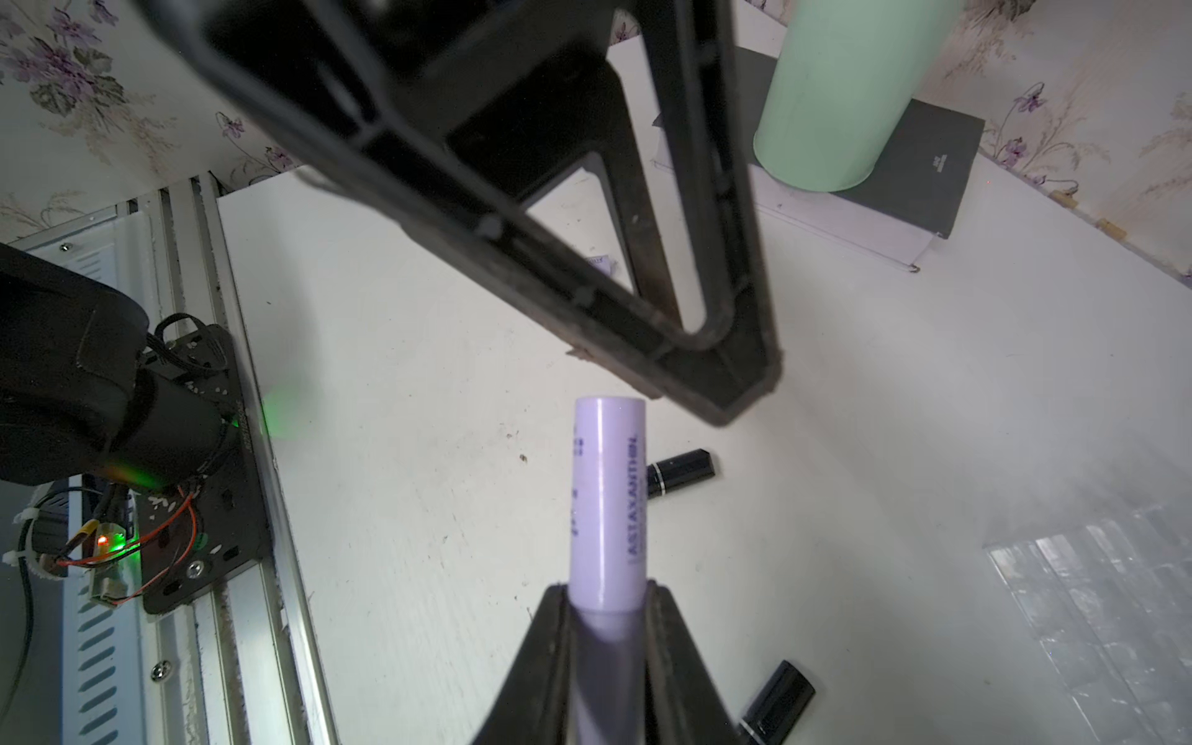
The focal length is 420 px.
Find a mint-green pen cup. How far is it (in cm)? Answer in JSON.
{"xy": [858, 48], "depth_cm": 27.1}
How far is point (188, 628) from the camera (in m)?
0.258
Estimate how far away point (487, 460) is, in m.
0.301
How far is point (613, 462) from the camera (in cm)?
8.7
